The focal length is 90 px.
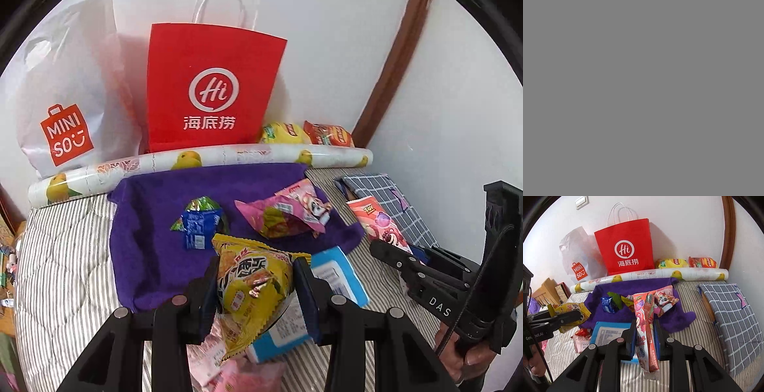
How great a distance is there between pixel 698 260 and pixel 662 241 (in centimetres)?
21.1

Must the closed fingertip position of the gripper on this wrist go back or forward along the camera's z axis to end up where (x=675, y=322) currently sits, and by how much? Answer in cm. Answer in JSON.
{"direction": "forward", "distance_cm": 8.2}

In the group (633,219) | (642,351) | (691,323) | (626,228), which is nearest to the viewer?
(642,351)

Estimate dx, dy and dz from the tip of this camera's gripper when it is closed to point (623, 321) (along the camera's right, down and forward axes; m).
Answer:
(-0.068, 0.032, 0.141)

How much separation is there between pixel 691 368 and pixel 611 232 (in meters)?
0.421

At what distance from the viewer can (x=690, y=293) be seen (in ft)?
1.077

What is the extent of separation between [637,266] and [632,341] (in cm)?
36.3

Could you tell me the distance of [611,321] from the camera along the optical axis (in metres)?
0.274

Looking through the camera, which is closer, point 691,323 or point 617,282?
point 691,323

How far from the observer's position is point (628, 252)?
1.127 ft

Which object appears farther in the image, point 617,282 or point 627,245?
point 617,282

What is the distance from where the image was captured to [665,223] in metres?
0.333

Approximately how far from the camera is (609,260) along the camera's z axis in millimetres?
374

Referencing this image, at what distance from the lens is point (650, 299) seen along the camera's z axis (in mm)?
121

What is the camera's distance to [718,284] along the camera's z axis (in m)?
0.291

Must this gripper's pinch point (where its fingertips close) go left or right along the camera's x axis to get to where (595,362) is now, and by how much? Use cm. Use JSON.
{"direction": "left", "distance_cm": 3.9}

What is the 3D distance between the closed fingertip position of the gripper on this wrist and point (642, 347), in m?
0.045

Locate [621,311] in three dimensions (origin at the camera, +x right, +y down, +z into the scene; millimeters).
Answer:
(-80, 44, 298)

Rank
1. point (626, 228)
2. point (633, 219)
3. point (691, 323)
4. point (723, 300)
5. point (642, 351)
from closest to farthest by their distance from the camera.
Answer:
1. point (642, 351)
2. point (691, 323)
3. point (723, 300)
4. point (626, 228)
5. point (633, 219)

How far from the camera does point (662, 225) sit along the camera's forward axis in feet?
1.123

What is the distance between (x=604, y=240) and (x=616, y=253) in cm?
8.1

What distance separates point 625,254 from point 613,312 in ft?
0.785

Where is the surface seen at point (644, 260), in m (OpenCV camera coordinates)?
(-0.002, -0.160, 0.372)

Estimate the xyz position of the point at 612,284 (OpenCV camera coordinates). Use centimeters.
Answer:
(-14.0, -6.1, 37.9)

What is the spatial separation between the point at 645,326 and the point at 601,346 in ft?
0.160

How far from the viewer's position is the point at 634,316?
0.911 feet

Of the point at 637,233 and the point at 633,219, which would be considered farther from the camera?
the point at 633,219
